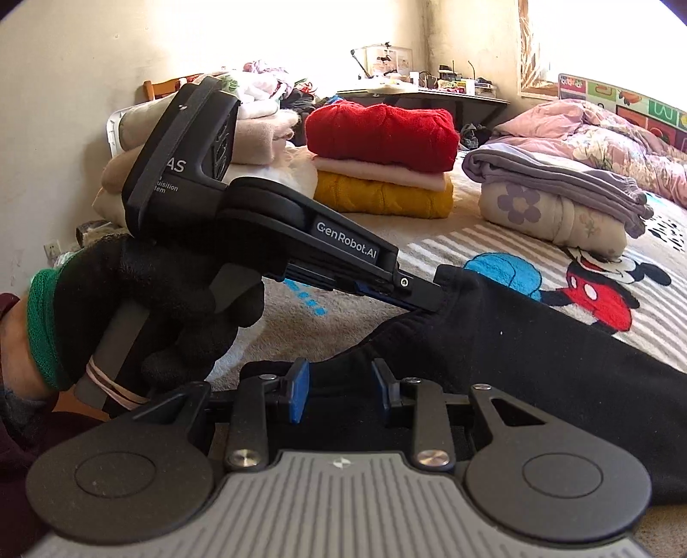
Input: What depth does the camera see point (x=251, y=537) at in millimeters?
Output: 37 mm
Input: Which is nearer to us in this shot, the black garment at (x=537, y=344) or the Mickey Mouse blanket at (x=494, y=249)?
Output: The black garment
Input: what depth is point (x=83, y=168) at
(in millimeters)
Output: 1081 mm
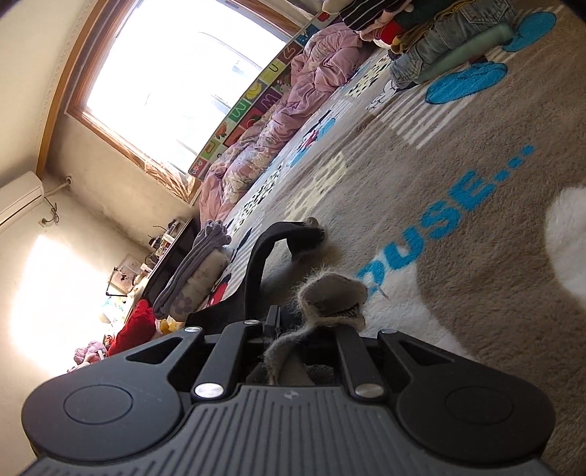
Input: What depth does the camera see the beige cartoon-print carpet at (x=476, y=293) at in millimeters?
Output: 103 mm
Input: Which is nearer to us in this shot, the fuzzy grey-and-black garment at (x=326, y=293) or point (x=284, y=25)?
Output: The fuzzy grey-and-black garment at (x=326, y=293)
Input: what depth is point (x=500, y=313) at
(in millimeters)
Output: 87 mm
